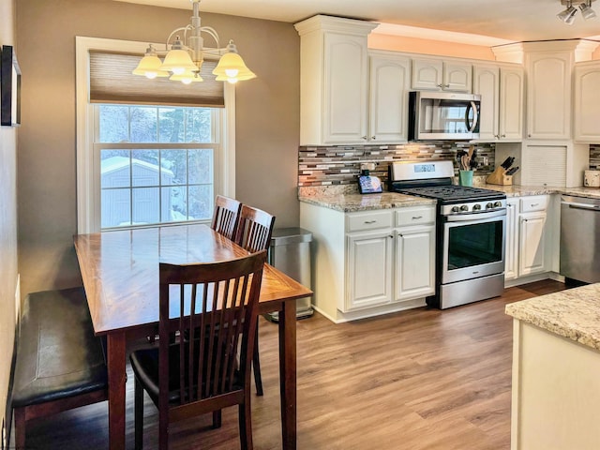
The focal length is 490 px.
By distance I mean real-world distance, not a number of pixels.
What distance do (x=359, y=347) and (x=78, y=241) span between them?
2.01 meters

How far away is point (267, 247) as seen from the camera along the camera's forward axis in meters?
2.69

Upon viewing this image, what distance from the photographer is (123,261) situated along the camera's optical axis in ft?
8.73

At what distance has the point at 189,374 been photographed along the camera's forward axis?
6.24 ft

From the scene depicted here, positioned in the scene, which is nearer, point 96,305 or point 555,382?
point 555,382

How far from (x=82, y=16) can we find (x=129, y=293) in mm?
2242

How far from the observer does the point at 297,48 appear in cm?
417

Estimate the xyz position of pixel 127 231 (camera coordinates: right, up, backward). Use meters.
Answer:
(-1.26, -0.04, -3.58)

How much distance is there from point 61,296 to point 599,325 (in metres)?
2.73

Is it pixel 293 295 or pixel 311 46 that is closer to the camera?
pixel 293 295

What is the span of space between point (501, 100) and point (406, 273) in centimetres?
215

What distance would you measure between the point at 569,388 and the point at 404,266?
8.71ft

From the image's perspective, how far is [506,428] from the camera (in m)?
2.44

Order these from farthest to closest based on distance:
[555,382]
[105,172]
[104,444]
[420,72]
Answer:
1. [420,72]
2. [105,172]
3. [104,444]
4. [555,382]

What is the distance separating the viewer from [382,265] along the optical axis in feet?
12.9

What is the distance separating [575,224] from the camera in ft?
15.3

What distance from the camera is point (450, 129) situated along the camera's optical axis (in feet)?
14.8

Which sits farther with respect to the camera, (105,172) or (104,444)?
(105,172)

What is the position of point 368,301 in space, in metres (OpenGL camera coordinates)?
(0.55, -0.61, -3.90)

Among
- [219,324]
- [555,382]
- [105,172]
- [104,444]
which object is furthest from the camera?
[105,172]

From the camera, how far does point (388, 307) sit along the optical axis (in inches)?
162

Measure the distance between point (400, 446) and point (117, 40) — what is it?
124 inches

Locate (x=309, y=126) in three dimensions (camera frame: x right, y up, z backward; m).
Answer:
(0.08, 0.83, -4.13)
